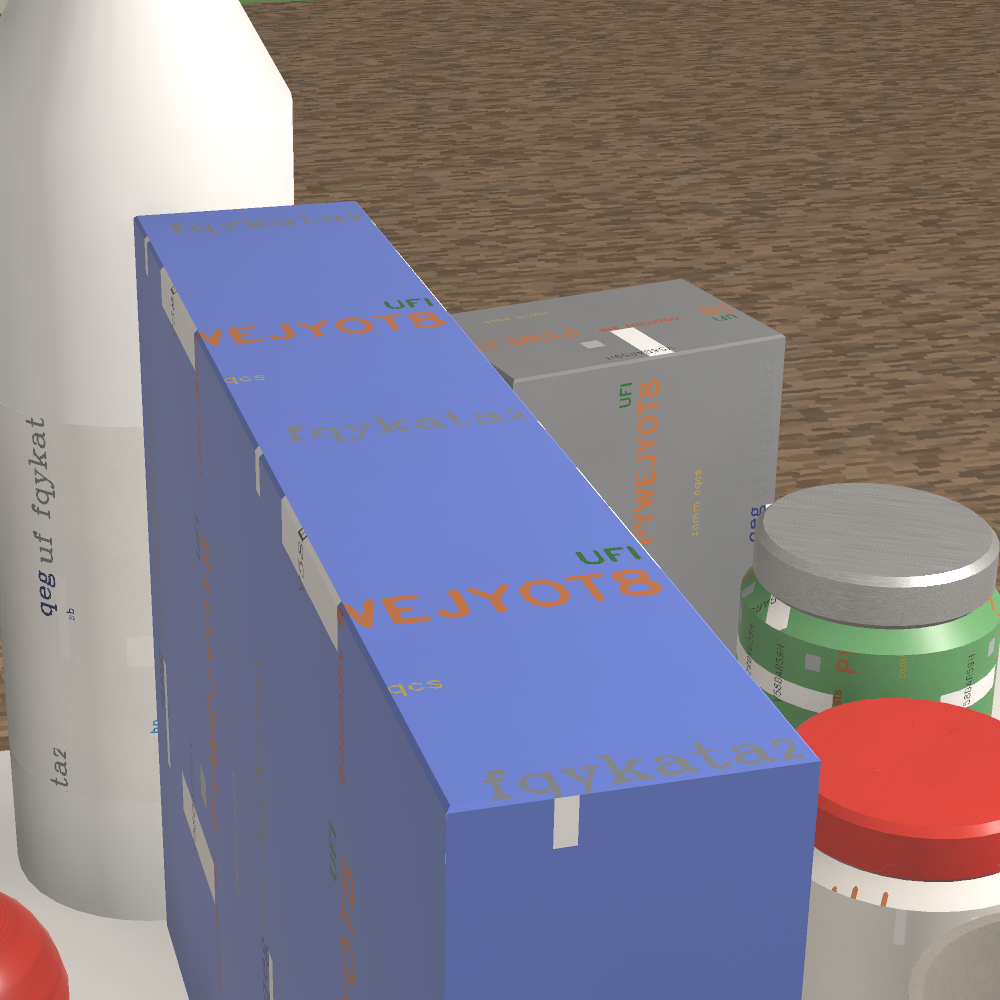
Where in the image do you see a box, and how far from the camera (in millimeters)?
[427, 663], 379 millimeters

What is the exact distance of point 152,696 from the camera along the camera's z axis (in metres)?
0.659

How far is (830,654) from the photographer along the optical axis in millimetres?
612

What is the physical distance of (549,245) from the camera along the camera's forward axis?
3.518m

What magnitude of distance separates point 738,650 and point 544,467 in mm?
205

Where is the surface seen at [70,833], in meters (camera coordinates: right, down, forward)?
(-0.124, 0.096, 0.683)

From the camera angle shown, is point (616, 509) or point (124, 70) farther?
point (616, 509)

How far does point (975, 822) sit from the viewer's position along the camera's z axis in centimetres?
55.0

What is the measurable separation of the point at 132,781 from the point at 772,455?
0.208 metres

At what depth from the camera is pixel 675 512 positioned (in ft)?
2.260

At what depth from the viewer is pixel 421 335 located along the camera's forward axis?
52.1cm

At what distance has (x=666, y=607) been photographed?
39.9 centimetres

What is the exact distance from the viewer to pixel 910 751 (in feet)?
1.901

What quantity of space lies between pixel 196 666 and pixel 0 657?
5.801 ft

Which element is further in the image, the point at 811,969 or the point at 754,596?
the point at 754,596

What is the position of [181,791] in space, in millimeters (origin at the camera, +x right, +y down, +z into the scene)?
(-84, 77, 623)

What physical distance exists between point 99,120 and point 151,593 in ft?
0.425

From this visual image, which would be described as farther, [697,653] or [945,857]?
[945,857]
